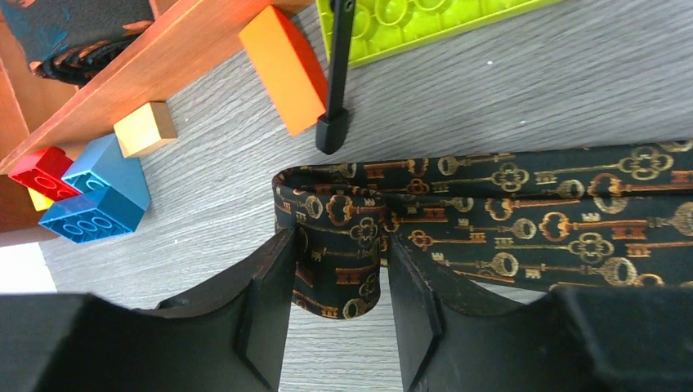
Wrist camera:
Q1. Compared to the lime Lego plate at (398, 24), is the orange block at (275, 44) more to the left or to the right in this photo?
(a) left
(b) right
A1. a

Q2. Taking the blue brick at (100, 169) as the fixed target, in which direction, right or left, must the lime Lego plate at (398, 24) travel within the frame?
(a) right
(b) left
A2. b

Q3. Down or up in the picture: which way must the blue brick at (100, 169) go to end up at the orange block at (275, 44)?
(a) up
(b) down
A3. a

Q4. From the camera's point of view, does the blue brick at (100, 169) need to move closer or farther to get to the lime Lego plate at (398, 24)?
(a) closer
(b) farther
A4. a

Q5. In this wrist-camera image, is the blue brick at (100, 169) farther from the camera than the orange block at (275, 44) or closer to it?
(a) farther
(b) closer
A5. a

